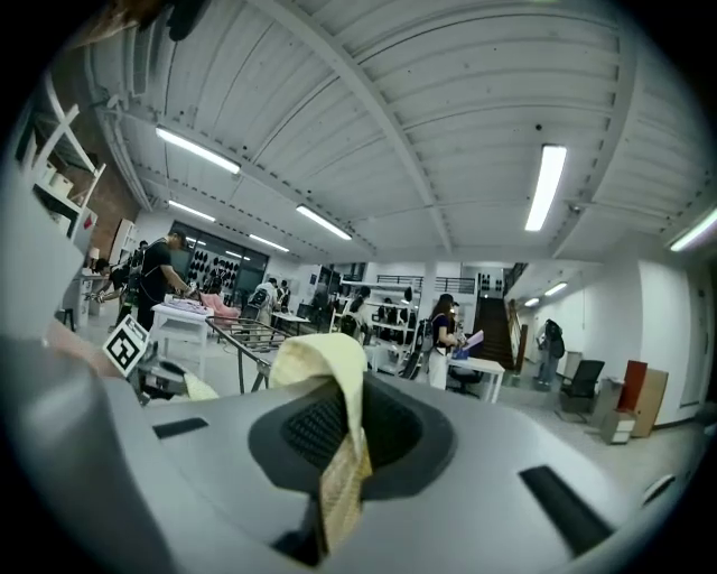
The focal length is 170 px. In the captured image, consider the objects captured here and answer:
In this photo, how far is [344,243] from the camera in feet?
14.615

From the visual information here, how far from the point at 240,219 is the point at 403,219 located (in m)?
4.115

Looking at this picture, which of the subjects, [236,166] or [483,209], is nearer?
[236,166]

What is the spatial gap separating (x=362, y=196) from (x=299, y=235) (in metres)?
2.667

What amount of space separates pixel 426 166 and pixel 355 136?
0.841 m

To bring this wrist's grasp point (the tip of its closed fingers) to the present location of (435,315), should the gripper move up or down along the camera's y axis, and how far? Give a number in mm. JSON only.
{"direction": "down", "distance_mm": 266}

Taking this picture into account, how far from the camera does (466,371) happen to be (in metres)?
2.411

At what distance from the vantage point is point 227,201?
2.917 meters

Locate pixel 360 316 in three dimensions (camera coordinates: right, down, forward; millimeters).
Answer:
(-27, 356, 2239)

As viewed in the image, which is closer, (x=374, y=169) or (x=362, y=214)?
(x=374, y=169)

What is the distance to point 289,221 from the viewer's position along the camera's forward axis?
3655mm

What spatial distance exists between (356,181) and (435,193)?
3.531 ft

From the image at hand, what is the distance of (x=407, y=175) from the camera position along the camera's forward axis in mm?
1809

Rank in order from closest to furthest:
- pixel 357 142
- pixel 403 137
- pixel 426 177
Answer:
1. pixel 403 137
2. pixel 357 142
3. pixel 426 177

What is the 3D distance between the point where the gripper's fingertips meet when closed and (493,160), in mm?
2226

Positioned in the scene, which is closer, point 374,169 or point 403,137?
point 403,137

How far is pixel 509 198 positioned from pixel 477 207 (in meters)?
0.456

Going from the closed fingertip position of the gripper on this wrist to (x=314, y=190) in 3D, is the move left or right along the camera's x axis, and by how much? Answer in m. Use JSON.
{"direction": "left", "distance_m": 0.762}

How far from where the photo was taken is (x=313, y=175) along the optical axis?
2.079 meters

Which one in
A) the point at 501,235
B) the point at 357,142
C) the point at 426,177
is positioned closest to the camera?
the point at 357,142

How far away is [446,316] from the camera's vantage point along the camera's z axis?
1929 mm

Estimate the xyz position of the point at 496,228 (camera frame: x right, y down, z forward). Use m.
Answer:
(2.208, -1.019, 2.248)

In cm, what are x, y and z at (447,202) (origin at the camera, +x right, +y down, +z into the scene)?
(119.3, -122.9, 206.0)

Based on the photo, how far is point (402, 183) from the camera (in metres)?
1.961

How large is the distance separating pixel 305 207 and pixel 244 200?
1.796 m

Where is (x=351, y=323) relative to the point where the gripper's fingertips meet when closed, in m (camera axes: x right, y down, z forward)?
(-0.139, 0.390, 2.104)

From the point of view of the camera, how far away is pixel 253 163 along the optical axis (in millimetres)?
1848
